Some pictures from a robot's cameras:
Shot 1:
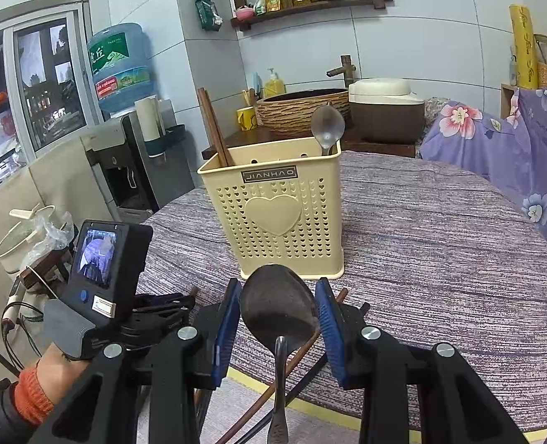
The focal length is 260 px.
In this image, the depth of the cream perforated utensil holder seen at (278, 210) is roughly 25.5 centimetres.
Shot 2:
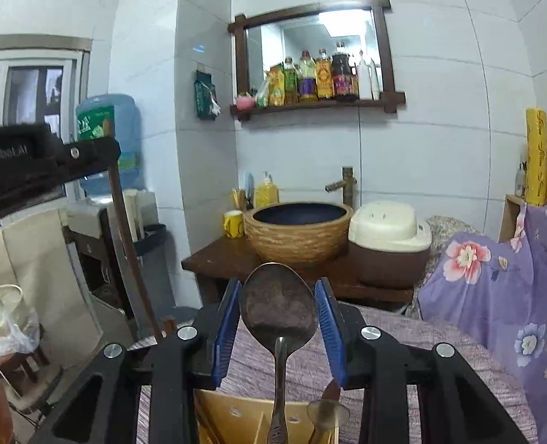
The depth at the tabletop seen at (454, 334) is 39.3 centimetres.
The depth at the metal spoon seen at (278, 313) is 11.9 centimetres.
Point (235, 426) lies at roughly 21.1 centimetres from the camera.
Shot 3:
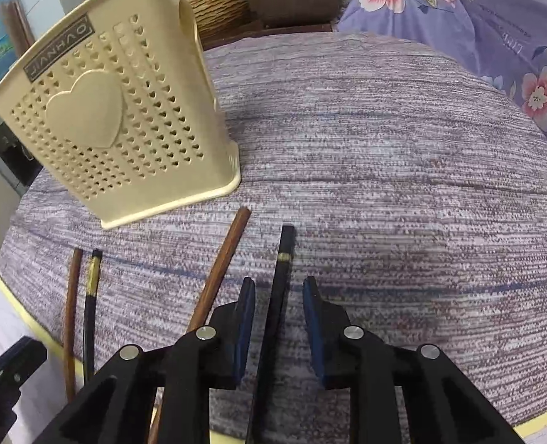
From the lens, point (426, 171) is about 15.5 centimetres away.
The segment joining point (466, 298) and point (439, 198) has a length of 6.8 centimetres.
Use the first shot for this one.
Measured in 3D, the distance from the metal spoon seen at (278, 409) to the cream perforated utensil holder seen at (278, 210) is 18.9 centimetres.
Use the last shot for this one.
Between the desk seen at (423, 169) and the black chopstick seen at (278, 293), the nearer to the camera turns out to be the black chopstick.
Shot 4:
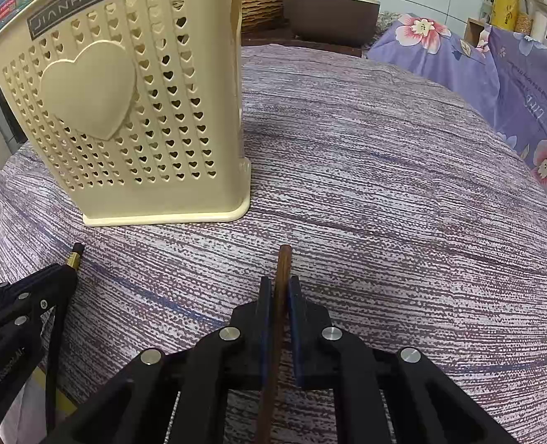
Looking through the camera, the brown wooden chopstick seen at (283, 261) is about 13.5 centimetres away.
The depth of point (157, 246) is 14.6 centimetres.
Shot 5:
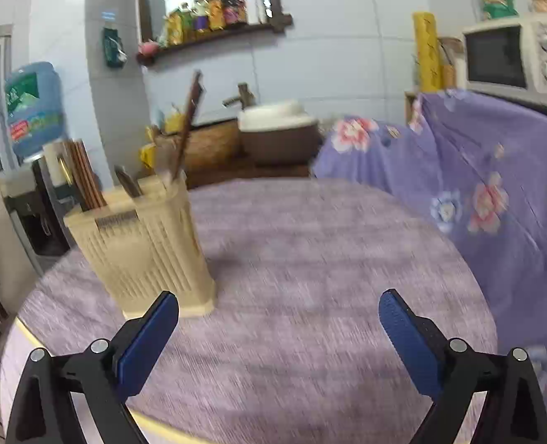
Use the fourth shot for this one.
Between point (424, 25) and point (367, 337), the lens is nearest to point (367, 337).
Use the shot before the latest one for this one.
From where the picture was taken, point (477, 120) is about 24.6 centimetres away.
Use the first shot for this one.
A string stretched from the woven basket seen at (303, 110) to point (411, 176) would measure 44.5 centimetres.
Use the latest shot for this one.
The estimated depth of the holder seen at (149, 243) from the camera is 23.3 centimetres.
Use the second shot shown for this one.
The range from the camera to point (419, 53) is 75.9 centimetres.
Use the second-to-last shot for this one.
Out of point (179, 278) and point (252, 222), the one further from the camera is point (252, 222).
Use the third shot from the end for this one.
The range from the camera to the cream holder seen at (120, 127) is 12.0 centimetres.
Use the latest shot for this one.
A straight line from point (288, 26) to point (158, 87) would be 71.1 centimetres long.
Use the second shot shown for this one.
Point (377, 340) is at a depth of 7.1 centimetres.
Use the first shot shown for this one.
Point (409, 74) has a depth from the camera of 86.9 centimetres.
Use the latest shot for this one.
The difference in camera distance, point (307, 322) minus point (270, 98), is -82.5 centimetres.
